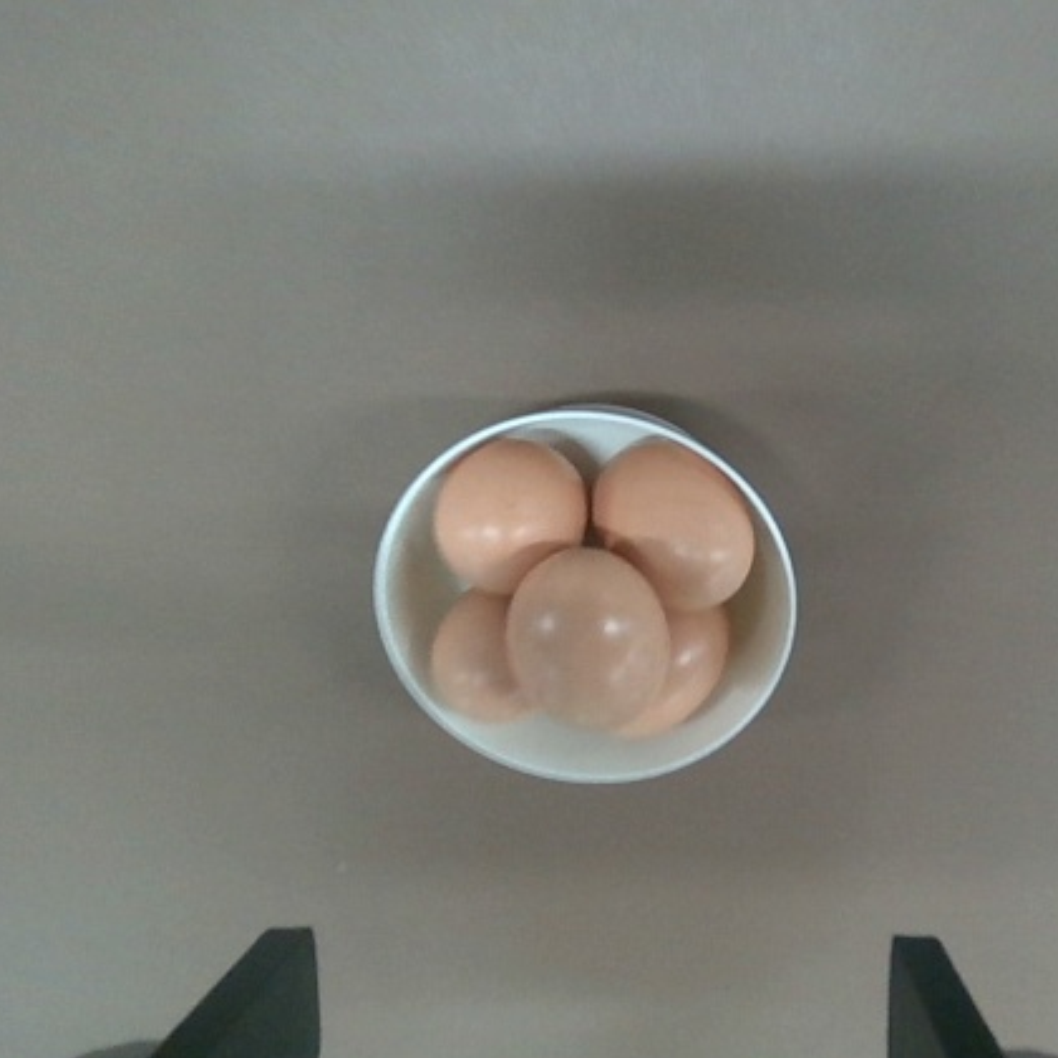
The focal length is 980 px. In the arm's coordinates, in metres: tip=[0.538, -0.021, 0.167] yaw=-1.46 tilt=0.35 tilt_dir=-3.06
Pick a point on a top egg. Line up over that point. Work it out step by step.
Top egg: at (588, 636)
Spot straight below the gripper: (634, 654)
Error right in the picture ≈ -0.012 m
Error up in the picture ≈ 0.006 m
Picture right, in the arm's axes = (cos(yaw), sin(yaw)) = (cos(-1.46), sin(-1.46)) = (0.111, -0.994)
Picture up, in the arm's axes = (-sin(yaw), cos(yaw)) = (0.994, 0.111)
Move = error right × picture right + error up × picture up = -0.012 × (0.111, -0.994) + 0.006 × (0.994, 0.111) = (0.005, 0.013) m
Goal = tip + move = (0.538, -0.021) + (0.005, 0.013) = (0.543, -0.008) m
Length of the move = √(0.005² + 0.013²) = 0.014 m
Already lined up (within 0.02 m)? 0.014 < 0.02, so yes
